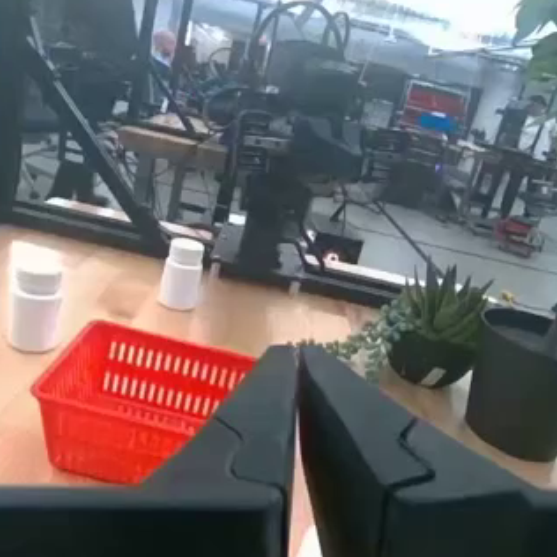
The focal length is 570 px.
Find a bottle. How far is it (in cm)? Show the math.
Position in the image: (36, 263)
Endpoints: (9, 297), (62, 297)
Size in the image = 62 - 9 = 53 px
Physical size ≈ 4.1 cm
Depth = focal length * physical size / size in the image = 570 * 4.1 / 53 = 44.1 cm
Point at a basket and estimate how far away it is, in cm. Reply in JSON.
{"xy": [134, 386], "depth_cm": 42.8}
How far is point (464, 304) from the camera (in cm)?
53.3
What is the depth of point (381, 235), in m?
4.259
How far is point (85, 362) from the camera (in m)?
0.412
